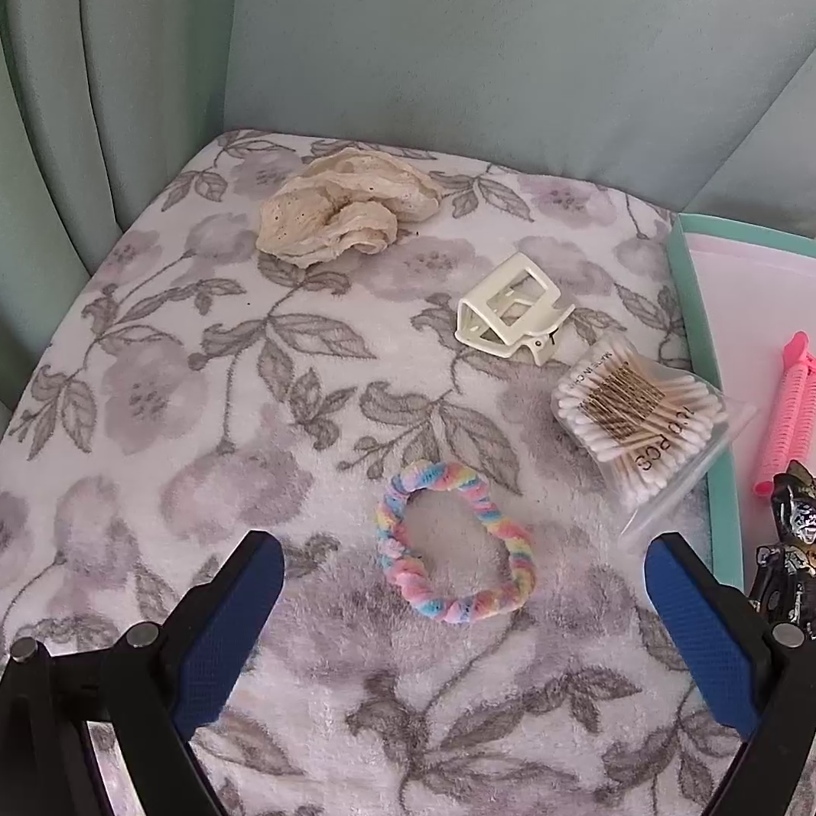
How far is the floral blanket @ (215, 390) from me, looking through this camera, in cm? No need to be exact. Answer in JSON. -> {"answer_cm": 21}
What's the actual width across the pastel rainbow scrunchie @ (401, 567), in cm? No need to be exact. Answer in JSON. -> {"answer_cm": 6}
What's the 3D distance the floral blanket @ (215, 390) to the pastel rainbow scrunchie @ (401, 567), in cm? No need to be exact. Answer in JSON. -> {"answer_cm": 13}
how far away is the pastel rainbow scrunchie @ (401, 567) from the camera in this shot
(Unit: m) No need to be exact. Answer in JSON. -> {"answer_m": 0.17}
